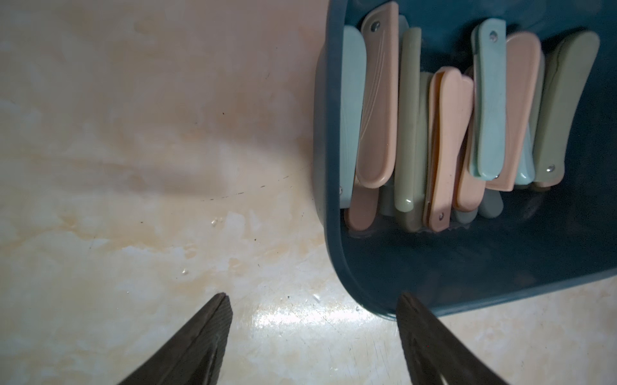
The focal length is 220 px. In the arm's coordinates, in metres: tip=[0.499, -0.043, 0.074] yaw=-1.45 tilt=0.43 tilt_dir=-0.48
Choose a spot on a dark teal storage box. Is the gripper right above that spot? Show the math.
Dark teal storage box: pixel (547, 247)
Going straight down, the gripper lands at: (289, 256)
Error right in the image ≈ 0.180 m
Error up in the image ≈ 0.002 m
Image right, in the arm's axes = (cos(yaw), sin(yaw)) = (cos(-1.45), sin(-1.45)) = (0.121, -0.993)
Image up, in the arm's axes = (-sin(yaw), cos(yaw)) = (0.993, 0.121)
Move = error right × image right + error up × image up = 0.180 × (0.121, -0.993) + 0.002 × (0.993, 0.121) = (0.024, -0.178) m
Goal = tip + move = (0.499, -0.043) + (0.024, -0.178) = (0.523, -0.221) m
Distance to move = √(0.024² + (-0.178)²) = 0.180 m
Lined up (within 0.02 m)? 0.180 ≥ 0.02, so no
